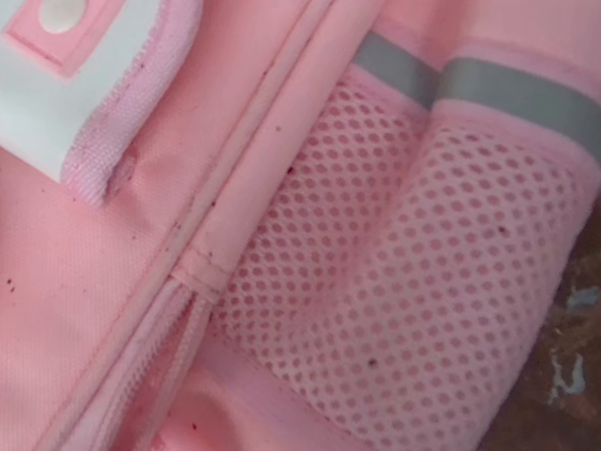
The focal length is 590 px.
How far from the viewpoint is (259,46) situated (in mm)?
126

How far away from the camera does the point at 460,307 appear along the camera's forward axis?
5.12 inches

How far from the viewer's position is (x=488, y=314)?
131mm

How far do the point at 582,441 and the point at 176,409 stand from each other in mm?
113

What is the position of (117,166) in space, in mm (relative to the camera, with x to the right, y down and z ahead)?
(-39, -12, 119)

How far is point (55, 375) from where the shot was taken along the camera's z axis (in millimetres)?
115

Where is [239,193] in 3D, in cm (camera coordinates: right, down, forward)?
(-1.3, -0.6, 12.2)

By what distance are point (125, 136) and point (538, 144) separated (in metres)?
0.083

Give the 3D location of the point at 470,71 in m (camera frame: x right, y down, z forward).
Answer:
(0.033, -0.030, 0.133)

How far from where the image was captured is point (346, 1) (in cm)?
12.8

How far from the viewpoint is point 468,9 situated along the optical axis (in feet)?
0.446

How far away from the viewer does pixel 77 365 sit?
0.115 metres

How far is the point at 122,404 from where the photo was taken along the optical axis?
0.381 feet

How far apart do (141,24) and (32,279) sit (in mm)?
57

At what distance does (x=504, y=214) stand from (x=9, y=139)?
0.103m

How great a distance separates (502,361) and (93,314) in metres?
0.081

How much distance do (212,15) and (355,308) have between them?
66 millimetres

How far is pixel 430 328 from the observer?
12.9 centimetres
